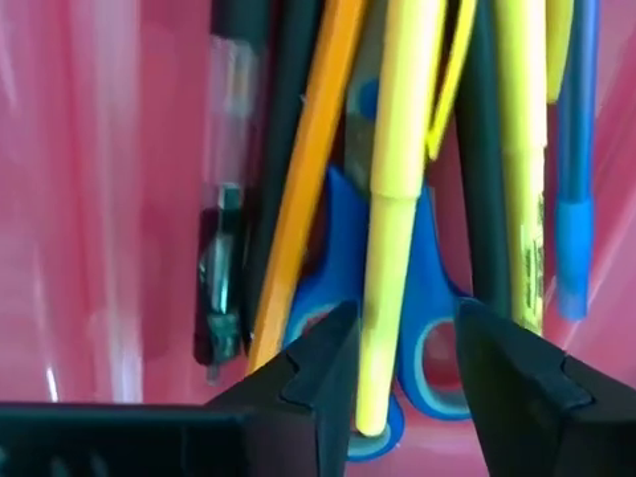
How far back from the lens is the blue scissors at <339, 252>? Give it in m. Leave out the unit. 0.108
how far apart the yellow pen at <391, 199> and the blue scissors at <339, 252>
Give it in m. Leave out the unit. 0.024
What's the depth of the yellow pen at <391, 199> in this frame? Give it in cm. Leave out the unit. 8.9
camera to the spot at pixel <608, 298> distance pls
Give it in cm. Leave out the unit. 13.4
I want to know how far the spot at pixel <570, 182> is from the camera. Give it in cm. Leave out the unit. 10.5
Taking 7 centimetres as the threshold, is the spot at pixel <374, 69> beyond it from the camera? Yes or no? yes
